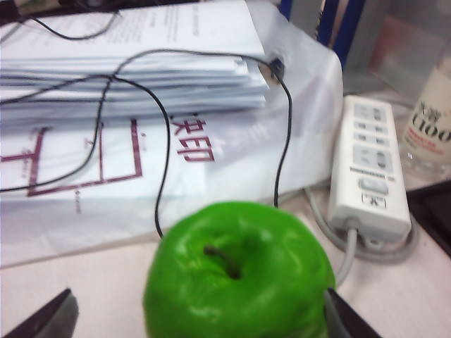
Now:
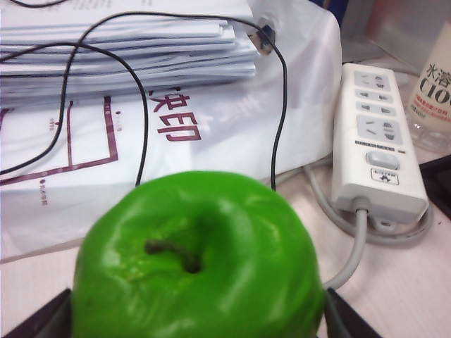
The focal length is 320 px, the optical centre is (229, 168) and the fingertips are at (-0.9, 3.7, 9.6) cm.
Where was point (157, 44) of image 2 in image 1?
[180, 77]
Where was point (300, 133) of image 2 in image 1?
[302, 159]
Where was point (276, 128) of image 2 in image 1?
[281, 153]
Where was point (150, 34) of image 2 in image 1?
[174, 68]
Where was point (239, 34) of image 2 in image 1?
[252, 68]
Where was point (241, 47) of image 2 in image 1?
[253, 81]
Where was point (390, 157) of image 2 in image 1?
[379, 183]
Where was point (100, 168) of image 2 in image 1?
[127, 183]
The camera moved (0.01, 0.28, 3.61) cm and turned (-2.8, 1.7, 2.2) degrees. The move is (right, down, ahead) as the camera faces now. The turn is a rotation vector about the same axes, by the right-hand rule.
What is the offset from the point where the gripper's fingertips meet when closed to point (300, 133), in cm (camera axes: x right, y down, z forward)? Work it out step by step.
In image 1: (302, 159)
Lens distortion: small
With the camera's turn undone = (302, 159) rotated by (2.8, -1.7, -2.2) degrees = (292, 141)
Shift in x = 292 - 300 = -8 px, too small to triangulate
Estimated depth: about 25.5 cm
Right of the camera = (x - centre x) * depth / focal length = (300 - 229) * 25.5 / 320 = 5.7 cm
Down from the camera = (y - centre y) * depth / focal length = (133 - 168) * 25.5 / 320 = -2.8 cm
Offset = (right, down, depth) - fingertips = (5.7, -2.8, 25.5) - (-0.9, 3.7, 9.6) = (6.6, -6.5, 15.9) cm
Between the fingers? no
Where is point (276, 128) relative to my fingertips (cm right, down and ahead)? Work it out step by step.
In image 1: (281, 153)
Lens distortion: small
With the camera's turn undone = (281, 153) rotated by (2.8, -1.7, -2.2) degrees = (271, 136)
Shift in y = 136 - 128 = 8 px, too small to triangulate
Estimated depth: about 25.4 cm
Right of the camera = (x - centre x) * depth / focal length = (276 - 229) * 25.4 / 320 = 3.7 cm
Down from the camera = (y - centre y) * depth / focal length = (128 - 168) * 25.4 / 320 = -3.2 cm
Offset = (right, down, depth) - fingertips = (3.7, -3.2, 25.4) - (-0.9, 3.7, 9.6) = (4.6, -6.9, 15.8) cm
Between the fingers? no
